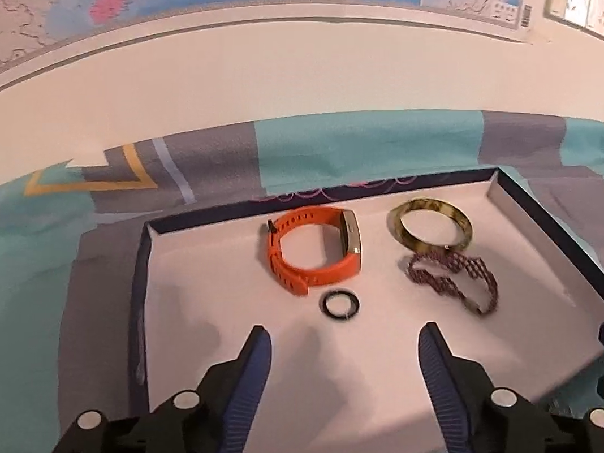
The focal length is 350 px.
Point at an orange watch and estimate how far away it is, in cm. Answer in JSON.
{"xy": [298, 280], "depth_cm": 20.2}
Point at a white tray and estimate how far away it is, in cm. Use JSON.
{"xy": [345, 411], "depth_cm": 16.0}
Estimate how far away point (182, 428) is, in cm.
6.5
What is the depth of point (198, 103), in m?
0.270
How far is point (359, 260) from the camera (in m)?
0.217
